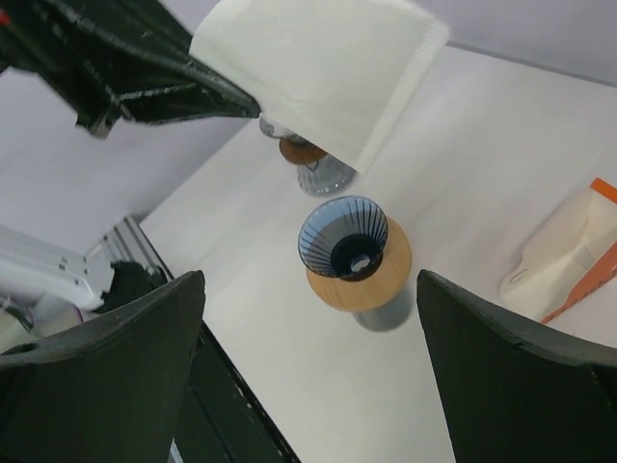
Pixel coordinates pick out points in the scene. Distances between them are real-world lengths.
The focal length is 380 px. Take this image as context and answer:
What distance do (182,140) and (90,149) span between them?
183 mm

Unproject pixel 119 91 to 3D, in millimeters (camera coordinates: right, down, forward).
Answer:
(-110, -81, 213)

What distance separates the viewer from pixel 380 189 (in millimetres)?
630

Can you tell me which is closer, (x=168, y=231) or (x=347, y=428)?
(x=347, y=428)

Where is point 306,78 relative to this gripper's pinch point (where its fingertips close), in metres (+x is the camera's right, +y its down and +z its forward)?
(-0.003, -0.105, 0.063)

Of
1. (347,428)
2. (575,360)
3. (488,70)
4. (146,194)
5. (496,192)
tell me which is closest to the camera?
(575,360)

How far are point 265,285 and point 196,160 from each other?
0.410 meters

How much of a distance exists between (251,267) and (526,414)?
0.596 metres

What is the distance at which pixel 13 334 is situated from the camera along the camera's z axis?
0.804 meters

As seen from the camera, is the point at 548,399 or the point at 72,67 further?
the point at 72,67

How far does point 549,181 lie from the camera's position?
20.72 inches

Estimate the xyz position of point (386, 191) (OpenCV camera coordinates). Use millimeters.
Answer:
(121, -70, 623)

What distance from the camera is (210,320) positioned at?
2.050 ft

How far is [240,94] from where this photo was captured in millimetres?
210

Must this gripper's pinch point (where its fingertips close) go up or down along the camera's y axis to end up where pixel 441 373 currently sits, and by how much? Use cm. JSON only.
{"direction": "down", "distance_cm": 2.8}

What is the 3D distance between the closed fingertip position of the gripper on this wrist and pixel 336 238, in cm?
28.2

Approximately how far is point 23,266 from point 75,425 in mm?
492

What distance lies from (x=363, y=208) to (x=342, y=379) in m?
0.241

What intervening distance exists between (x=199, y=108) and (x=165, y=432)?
17.6 centimetres

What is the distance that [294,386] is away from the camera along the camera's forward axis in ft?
1.700

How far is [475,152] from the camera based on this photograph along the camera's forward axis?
59.6cm

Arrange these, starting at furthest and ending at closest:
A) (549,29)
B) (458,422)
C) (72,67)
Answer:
(549,29)
(72,67)
(458,422)

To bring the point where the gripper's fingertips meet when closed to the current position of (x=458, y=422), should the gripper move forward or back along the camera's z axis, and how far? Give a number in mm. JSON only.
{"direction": "back", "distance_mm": 44}

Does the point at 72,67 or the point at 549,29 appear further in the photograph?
the point at 549,29

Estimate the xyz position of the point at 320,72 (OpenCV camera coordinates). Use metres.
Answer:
(0.004, -0.090, 0.211)

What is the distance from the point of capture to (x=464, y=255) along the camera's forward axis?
0.521 meters

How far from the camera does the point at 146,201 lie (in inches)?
33.68
